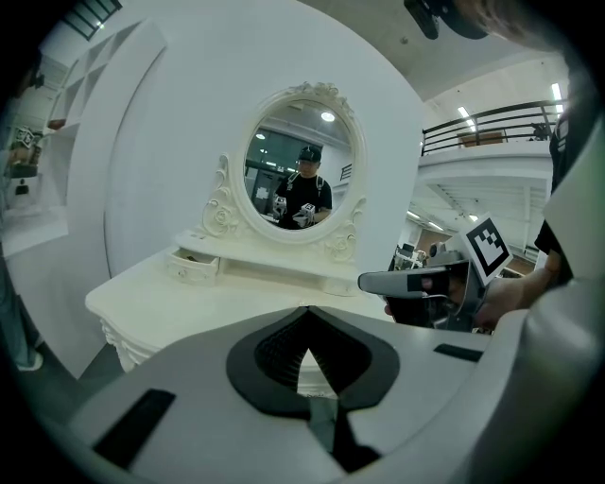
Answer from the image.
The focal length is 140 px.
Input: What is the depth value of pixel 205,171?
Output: Its depth is about 46.8 cm.
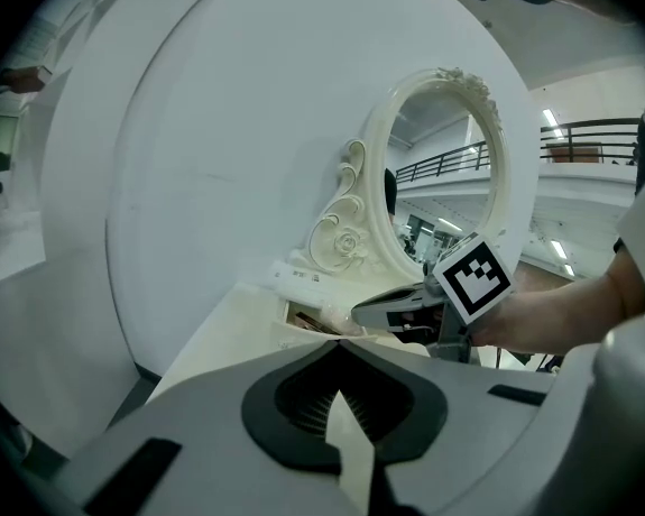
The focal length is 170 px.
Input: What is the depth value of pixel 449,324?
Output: Its depth is about 13.7 cm.
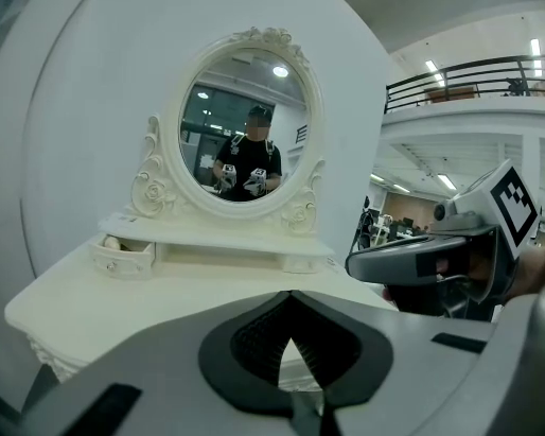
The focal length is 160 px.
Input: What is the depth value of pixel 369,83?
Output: Its depth is about 57.8 cm.
